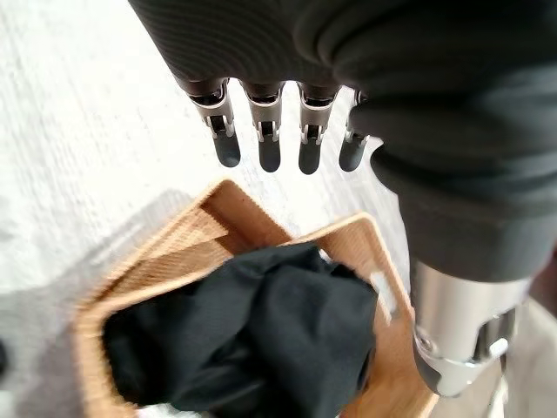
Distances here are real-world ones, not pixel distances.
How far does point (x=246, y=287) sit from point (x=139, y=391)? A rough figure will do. About 11cm
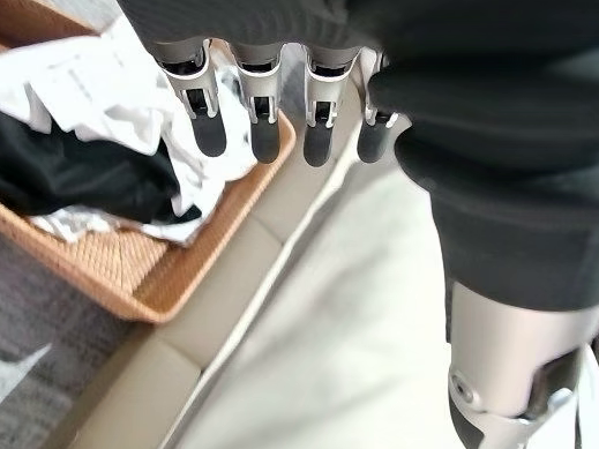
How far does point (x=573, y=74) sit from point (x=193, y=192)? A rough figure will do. About 47cm
